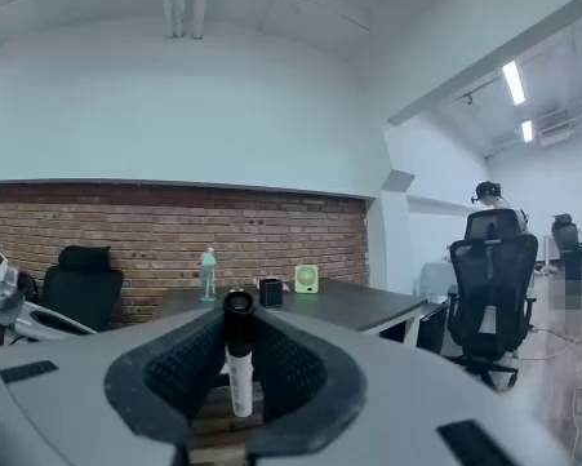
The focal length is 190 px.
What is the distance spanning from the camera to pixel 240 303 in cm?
10.3

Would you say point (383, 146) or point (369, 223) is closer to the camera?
point (383, 146)

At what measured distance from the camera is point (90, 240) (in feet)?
2.723

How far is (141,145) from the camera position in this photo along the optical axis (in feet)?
2.914

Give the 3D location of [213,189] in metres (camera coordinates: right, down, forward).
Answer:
(-0.519, -0.298, 1.226)

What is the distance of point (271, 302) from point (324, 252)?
82.0 centimetres

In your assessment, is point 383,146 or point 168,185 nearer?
point 168,185

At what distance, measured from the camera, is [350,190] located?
5.239ft

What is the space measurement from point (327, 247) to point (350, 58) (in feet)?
7.198

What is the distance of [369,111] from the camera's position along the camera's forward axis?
1763 millimetres

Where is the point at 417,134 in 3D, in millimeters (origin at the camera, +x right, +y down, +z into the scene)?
(1764, -1253, 2341)

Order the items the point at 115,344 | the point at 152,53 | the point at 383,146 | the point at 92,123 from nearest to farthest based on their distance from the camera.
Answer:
the point at 115,344, the point at 92,123, the point at 152,53, the point at 383,146

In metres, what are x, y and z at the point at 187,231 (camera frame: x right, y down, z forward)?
(-0.659, 0.000, 1.138)

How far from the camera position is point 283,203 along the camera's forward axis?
4.798 ft

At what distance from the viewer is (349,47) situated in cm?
170.6

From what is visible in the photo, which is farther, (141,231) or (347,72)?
(347,72)

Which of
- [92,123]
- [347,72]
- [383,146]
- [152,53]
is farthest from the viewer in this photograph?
[347,72]

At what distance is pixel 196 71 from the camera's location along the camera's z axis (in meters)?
1.055

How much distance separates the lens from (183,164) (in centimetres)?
101.6

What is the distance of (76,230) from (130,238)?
399 millimetres

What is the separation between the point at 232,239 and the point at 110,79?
151.1cm

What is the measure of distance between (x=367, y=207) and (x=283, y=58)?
5.219ft

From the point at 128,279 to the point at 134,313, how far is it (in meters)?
0.227
